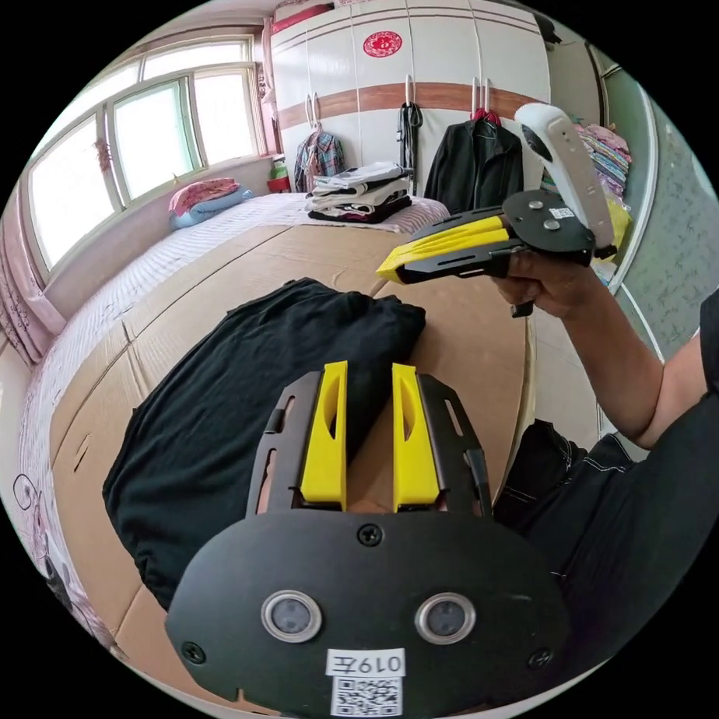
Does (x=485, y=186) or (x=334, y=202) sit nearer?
(x=334, y=202)

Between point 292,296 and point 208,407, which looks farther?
point 292,296

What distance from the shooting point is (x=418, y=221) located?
2.568 ft

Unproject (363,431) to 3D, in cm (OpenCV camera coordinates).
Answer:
(0.5, 7.8, 22.9)

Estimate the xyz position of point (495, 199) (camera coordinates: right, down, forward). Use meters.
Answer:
(0.970, -1.158, 1.144)

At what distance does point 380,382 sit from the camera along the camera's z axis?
10.14 inches

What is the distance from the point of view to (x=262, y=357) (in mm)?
295

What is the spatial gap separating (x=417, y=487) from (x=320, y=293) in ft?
1.159

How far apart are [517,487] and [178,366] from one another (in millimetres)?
534

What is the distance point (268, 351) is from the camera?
0.991 ft

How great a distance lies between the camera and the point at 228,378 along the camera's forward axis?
277mm

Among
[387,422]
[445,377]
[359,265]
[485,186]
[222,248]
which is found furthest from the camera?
[485,186]

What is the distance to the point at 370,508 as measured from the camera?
0.592ft

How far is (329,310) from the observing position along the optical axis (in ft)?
1.103

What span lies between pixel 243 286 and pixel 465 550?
1.865 ft

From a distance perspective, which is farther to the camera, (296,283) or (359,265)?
(359,265)

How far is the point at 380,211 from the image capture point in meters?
0.728

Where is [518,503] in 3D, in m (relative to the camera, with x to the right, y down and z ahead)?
(0.191, 0.172, 0.185)

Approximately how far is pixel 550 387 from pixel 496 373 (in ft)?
3.974

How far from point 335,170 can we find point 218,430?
2.317 m

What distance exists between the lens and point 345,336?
304 mm

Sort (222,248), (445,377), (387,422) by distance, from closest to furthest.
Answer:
1. (387,422)
2. (445,377)
3. (222,248)

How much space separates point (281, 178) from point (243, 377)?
293.3cm
